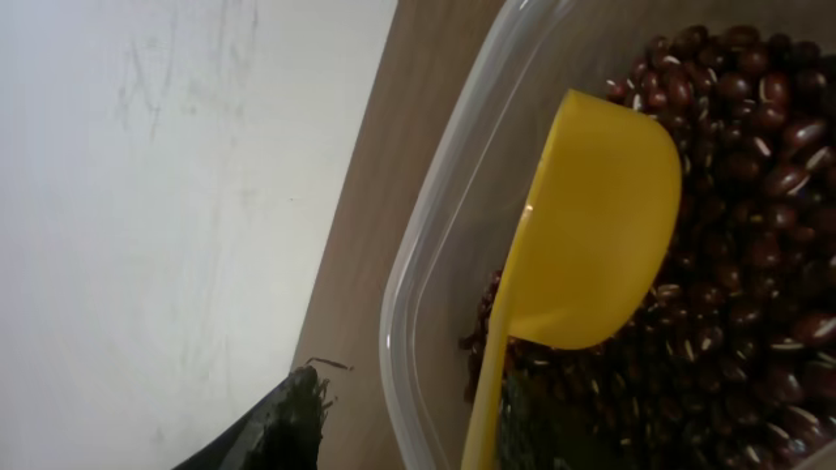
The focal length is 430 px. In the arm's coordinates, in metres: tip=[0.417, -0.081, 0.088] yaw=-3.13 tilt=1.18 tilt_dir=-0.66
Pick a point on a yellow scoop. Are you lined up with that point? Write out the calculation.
Yellow scoop: pixel (602, 204)
Spot straight below the gripper: (594, 373)
Gap right in the image ≈ 0.028 m
Gap up in the image ≈ 0.041 m
Image right, in the arm's axes = (cos(yaw), sin(yaw)) = (cos(-3.13), sin(-3.13)) = (-1.000, -0.012)
Image up, in the arm's axes = (-sin(yaw), cos(yaw)) = (0.012, -1.000)
Move = gap right · image right + gap up · image up = 0.028 · (-1.000, -0.012) + 0.041 · (0.012, -1.000) = (-0.028, -0.041) m
New position = tip + move = (0.417, -0.081) + (-0.028, -0.041) = (0.389, -0.122) m
Distance to move = √((-0.028)² + (-0.041)²) = 0.050 m
Lined up (within 0.02 m)? 0.050 ≥ 0.02, so no
